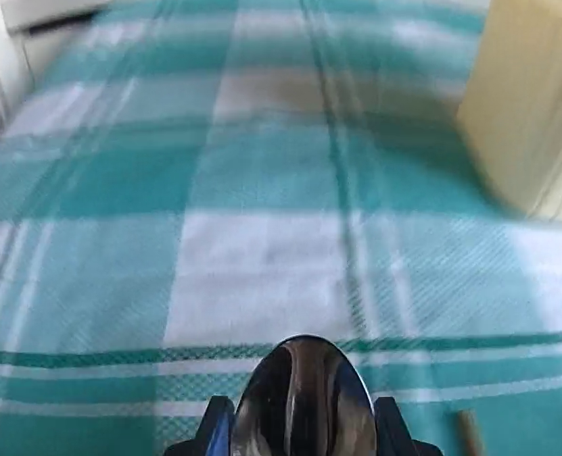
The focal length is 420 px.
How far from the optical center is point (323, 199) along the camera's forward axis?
0.222 m

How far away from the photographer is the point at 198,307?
173 millimetres

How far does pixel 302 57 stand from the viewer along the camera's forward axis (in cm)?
35.8

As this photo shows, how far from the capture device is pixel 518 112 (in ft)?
0.669

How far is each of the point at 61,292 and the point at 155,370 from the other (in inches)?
2.58

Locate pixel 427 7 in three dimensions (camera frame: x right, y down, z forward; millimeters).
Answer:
(201, -327, 517)

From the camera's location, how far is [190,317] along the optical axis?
169 millimetres

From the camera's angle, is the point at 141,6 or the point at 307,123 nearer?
the point at 307,123

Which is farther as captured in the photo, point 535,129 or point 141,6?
point 141,6

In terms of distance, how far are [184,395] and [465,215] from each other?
6.90 inches

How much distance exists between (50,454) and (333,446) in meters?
0.112

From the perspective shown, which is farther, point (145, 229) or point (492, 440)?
point (145, 229)

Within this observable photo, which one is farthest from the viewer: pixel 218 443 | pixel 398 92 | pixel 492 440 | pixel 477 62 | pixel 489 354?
pixel 398 92

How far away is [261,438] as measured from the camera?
0.315 feet

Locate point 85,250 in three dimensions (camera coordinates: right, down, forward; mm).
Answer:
(-98, 8, 194)

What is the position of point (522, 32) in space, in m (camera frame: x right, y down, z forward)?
(0.134, -0.120, 0.194)

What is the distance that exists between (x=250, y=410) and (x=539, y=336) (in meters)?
0.145

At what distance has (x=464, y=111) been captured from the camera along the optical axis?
11.15 inches

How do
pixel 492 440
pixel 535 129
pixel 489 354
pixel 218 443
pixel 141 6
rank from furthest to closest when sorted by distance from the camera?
pixel 141 6
pixel 535 129
pixel 489 354
pixel 492 440
pixel 218 443

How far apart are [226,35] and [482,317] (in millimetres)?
361

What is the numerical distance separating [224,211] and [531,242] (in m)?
0.172

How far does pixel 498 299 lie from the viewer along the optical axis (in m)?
0.181

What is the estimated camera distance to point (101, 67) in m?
0.354
